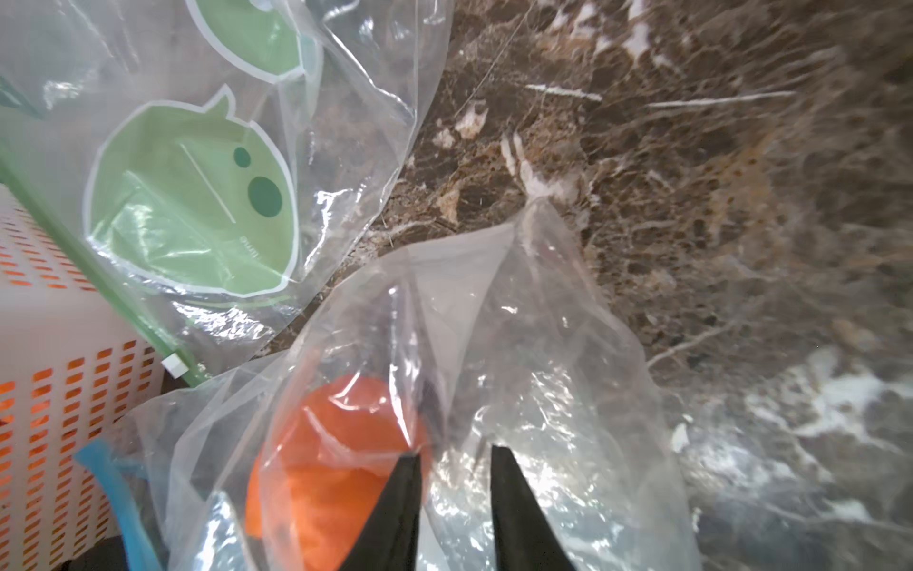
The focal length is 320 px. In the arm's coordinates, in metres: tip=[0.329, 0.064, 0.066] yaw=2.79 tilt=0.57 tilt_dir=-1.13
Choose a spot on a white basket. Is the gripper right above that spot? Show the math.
White basket: pixel (81, 369)
Going straight down, the gripper lands at: (508, 394)
Offset right in the picture ≈ -0.246 m
Offset up in the picture ≈ -0.007 m (as if seen from straight overhead; perspective puts the point's pixel above the landing spot)
Picture right, in the arm's axes = (cos(yaw), sin(yaw)) = (cos(2.79), sin(2.79)) = (-0.939, 0.344)
Picture up, in the arm's axes = (-sin(yaw), cos(yaw)) = (-0.344, -0.939)
Move = offset right × picture right + offset up × picture up = -0.246 × (-0.939, 0.344) + (-0.007) × (-0.344, -0.939) = (0.233, -0.078) m
Target = tip + move = (0.329, 0.064) + (0.233, -0.078) = (0.562, -0.014) m
Distance to move = √(0.233² + (-0.078)²) = 0.246 m
Lined up (within 0.02 m)? 0.246 ≥ 0.02, so no
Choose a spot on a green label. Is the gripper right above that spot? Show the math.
Green label: pixel (188, 207)
Going straight down, the gripper lands at: (508, 394)
Offset right in the picture ≈ -0.148 m
Offset up in the picture ≈ 0.080 m
Picture right, in the arm's axes = (cos(yaw), sin(yaw)) = (cos(2.79), sin(2.79)) = (-0.939, 0.344)
Picture up, in the arm's axes = (-sin(yaw), cos(yaw)) = (-0.344, -0.939)
Move = offset right × picture right + offset up × picture up = -0.148 × (-0.939, 0.344) + 0.080 × (-0.344, -0.939) = (0.111, -0.126) m
Target = tip + move = (0.329, 0.064) + (0.111, -0.126) = (0.440, -0.062) m
Distance to move = √(0.111² + (-0.126)²) = 0.168 m
Lined up (within 0.02 m)? 0.168 ≥ 0.02, so no
